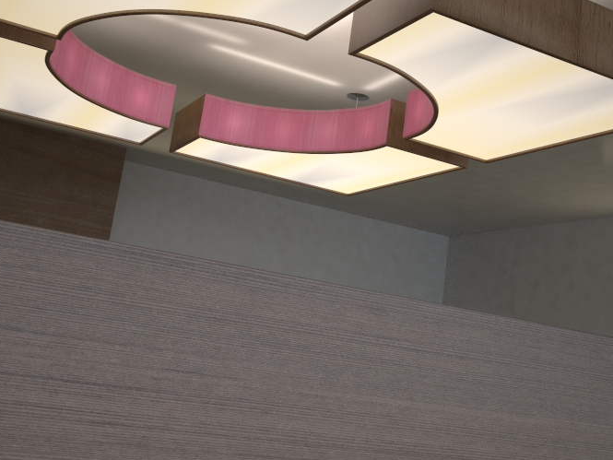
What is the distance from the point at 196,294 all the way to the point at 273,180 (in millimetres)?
6435

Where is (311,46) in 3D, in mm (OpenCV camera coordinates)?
(24, -964, 4232)

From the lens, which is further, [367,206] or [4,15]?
[367,206]

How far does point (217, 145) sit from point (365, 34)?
1705 mm

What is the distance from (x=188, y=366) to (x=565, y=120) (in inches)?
90.5

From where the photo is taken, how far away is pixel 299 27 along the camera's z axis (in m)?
2.53

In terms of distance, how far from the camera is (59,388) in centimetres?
107

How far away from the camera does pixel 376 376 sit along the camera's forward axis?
1289mm

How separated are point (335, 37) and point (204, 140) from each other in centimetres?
84

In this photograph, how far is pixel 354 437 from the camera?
1.26 meters

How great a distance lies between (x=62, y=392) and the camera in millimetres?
1075

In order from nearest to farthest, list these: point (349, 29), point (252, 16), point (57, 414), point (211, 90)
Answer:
point (57, 414)
point (252, 16)
point (349, 29)
point (211, 90)

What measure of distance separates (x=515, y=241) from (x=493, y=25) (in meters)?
6.11

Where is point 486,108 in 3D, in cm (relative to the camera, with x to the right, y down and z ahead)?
(68, -46, 304)

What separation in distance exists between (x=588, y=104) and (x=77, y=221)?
4992 mm

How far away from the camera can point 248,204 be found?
8.16 m

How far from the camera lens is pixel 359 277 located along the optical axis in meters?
8.67

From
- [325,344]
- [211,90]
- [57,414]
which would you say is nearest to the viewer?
[57,414]

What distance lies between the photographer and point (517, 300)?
26.3ft

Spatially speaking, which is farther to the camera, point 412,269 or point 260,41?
point 412,269

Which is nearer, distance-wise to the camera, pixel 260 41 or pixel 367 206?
pixel 260 41

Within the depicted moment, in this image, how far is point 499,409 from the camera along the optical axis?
54.9 inches

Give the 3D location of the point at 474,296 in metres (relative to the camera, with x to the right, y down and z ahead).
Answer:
(1.77, 0.70, 8.65)
